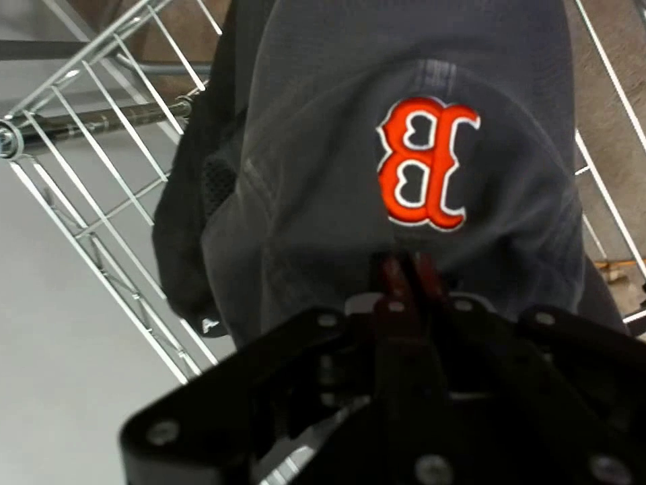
How far into the scene is the cap at (320, 149), counting from the camera in mm? Just the number.
177

Let me know the depth of pixel (334, 236). Use mm. Just the number.
177

If I'm looking through this camera, how far away is pixel (499, 75) in mm? Just the number.
174

Work out how far pixel (610, 137) is from the camera's viewpoint. Use mm. Just the number.
1247

Would you say pixel (389, 374) or pixel (328, 98) is farther from the camera?
pixel (328, 98)

